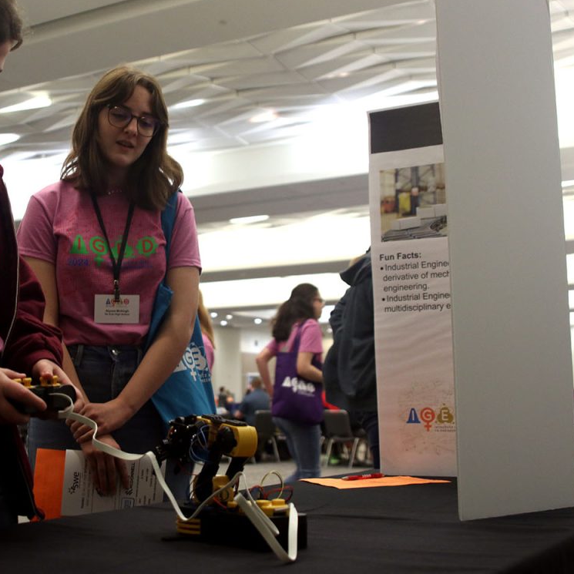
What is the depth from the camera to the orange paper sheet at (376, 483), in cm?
159.8
